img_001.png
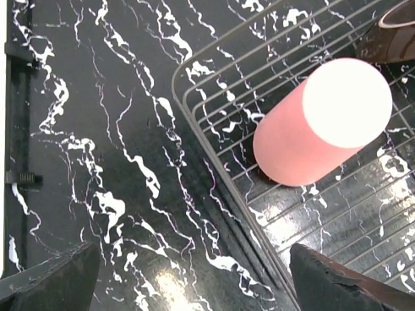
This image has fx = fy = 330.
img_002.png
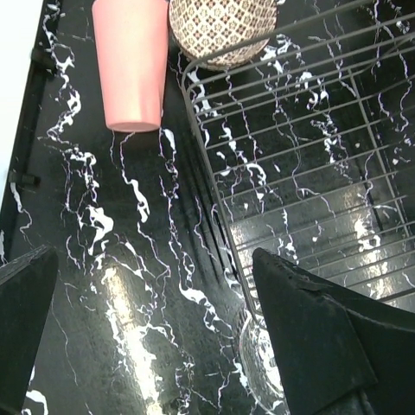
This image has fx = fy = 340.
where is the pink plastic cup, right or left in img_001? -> Right
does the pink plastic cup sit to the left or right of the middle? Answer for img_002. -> Left
